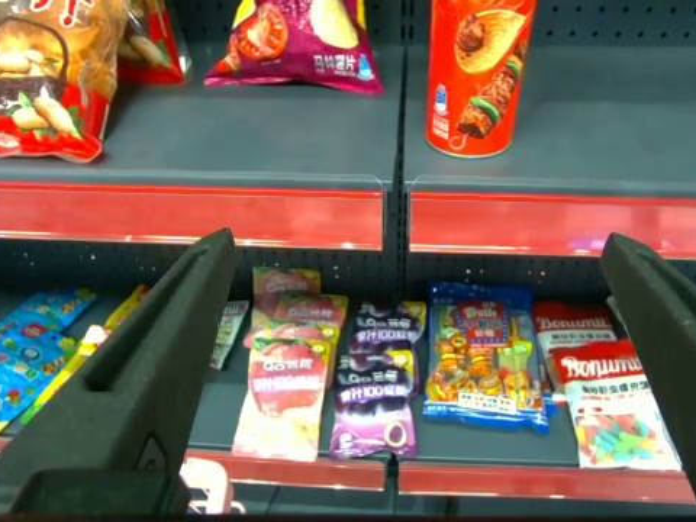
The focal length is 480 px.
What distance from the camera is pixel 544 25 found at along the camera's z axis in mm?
498

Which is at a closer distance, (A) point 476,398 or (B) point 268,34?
(B) point 268,34

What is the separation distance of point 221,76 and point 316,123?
135 mm

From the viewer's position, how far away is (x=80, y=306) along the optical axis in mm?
806

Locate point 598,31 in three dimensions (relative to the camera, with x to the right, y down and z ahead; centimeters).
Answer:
(27.4, -25.2, 49.2)

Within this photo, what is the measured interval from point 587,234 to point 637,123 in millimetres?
136

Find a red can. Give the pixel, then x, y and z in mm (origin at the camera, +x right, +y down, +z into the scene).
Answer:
(474, 73), at (82, -120, 296)

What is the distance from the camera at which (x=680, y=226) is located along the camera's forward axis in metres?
0.28

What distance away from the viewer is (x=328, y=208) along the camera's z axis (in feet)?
1.03

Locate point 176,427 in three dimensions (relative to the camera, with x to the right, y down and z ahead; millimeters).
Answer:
(-32, 32, 91)

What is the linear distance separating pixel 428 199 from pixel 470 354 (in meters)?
0.40

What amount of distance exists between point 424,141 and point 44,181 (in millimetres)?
272

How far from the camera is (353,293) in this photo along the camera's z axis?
78.6cm

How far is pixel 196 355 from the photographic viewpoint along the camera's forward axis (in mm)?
102

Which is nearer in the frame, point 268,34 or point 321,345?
point 268,34

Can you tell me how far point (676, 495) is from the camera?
21.62 inches

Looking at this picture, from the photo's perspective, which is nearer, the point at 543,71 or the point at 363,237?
the point at 363,237

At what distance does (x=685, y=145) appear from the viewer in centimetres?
32.8
